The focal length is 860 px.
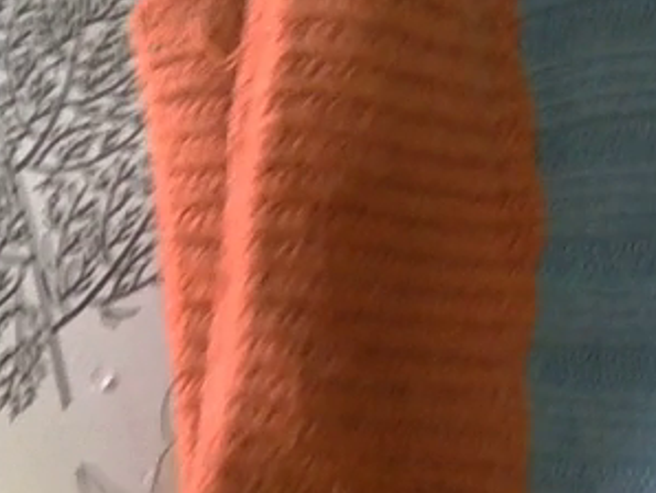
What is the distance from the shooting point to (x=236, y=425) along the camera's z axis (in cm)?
8.8

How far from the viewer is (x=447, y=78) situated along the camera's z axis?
9.9cm

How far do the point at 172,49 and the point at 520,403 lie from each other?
0.058 m

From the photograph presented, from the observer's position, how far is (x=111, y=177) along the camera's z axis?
10.4 cm

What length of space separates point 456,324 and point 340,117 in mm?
26

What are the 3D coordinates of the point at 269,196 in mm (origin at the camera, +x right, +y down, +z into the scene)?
(-6, -5, 91)

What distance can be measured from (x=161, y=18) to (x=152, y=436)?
50mm

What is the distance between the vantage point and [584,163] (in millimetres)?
110

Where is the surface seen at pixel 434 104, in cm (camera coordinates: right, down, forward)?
(1.1, -1.5, 9.8)

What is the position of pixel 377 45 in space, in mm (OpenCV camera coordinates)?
(5, -21, 95)

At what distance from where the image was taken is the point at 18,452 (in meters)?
0.100

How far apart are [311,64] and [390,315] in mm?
28

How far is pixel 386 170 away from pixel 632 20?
0.135ft

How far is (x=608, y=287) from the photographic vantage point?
0.109m

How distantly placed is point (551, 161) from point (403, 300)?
2.8 cm

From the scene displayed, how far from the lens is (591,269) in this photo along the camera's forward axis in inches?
4.29

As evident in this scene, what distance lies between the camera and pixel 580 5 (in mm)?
113

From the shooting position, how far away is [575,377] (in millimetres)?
108
